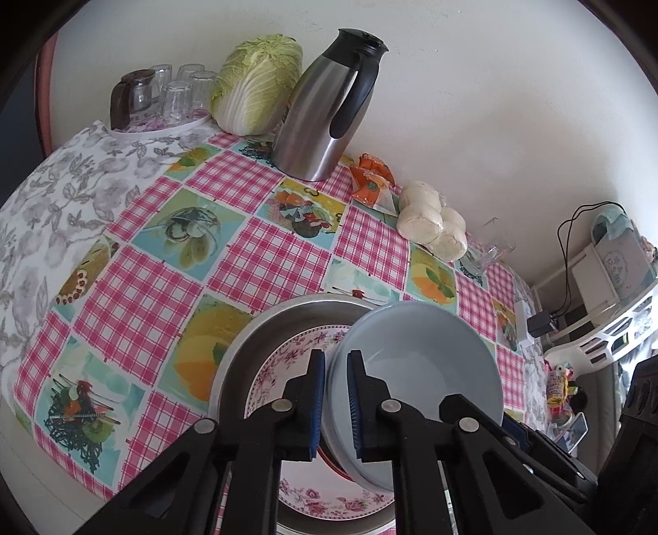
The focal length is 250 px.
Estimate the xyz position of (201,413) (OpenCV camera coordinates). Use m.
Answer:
(-0.124, 0.116, 0.194)

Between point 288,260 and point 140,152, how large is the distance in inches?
13.51

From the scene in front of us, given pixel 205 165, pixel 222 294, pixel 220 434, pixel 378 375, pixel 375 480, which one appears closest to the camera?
pixel 220 434

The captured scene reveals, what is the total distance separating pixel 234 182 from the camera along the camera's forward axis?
1.114ft

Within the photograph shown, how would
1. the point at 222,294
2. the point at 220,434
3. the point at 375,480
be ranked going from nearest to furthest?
1. the point at 220,434
2. the point at 375,480
3. the point at 222,294

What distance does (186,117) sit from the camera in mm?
348

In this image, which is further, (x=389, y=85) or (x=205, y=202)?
(x=389, y=85)

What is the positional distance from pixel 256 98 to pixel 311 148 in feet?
0.447

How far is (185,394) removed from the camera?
19.6 cm

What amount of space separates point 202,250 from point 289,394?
0.249 metres

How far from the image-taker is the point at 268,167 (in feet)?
1.301

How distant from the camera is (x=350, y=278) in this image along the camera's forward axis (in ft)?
1.132

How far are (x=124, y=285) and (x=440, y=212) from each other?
0.519 metres

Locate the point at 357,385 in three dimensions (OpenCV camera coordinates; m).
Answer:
(0.010, 0.038, 0.095)

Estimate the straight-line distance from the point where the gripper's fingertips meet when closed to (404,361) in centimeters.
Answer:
5.6

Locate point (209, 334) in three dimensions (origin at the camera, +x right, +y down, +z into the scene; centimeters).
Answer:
(-12.7, 4.6, 23.5)

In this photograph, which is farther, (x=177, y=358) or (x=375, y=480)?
(x=177, y=358)

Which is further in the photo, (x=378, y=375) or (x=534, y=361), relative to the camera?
(x=534, y=361)

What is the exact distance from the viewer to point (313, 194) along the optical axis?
1.321ft

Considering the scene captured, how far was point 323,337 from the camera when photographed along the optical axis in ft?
0.754

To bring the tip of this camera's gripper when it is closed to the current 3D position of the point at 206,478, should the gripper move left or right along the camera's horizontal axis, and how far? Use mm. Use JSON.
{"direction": "left", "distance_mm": 33}

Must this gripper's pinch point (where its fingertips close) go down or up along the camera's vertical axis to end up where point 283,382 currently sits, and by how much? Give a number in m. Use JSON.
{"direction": "down", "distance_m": 0.046}

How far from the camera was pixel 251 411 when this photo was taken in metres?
0.167

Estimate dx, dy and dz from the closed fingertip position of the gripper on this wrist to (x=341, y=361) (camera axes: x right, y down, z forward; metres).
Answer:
(0.004, 0.001, -0.007)

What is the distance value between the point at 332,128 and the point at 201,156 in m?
0.228

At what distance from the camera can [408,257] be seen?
16.41 inches

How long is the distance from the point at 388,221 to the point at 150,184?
1.351 feet
